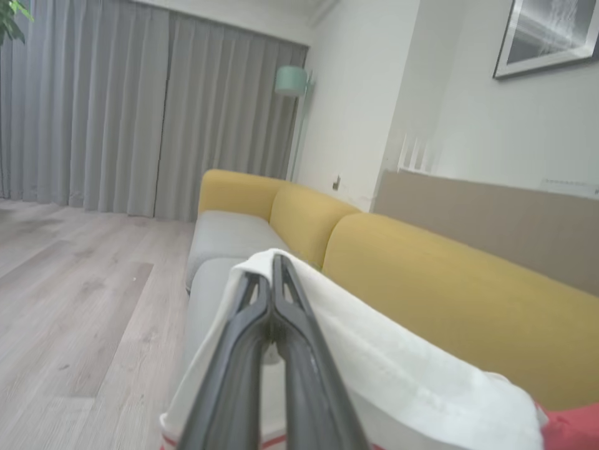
The z-distance from the camera to pixel 95,34 is 9.0 ft.
The estimated depth of pixel 383,37 from the camera is 6.3 ft.
Measured point to point, pixel 561,48 and pixel 40,100 are 12.7 ft apart.
Of pixel 473,332 and pixel 201,196, the more distant from the viewpoint is pixel 201,196.
